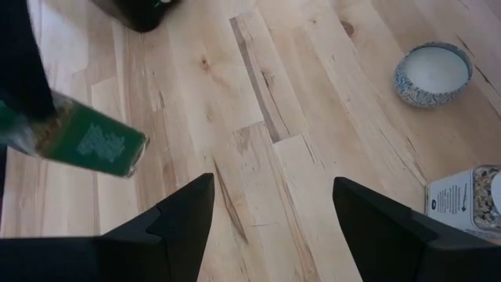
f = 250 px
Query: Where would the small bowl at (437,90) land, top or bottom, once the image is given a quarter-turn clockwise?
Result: bottom
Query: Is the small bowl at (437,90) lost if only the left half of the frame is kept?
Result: yes
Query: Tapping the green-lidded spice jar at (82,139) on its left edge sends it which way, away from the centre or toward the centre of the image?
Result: toward the centre
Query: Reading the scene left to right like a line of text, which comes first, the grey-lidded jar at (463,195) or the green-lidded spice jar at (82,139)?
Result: the green-lidded spice jar
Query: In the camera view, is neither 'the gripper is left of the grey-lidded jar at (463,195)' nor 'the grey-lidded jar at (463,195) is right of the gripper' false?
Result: yes
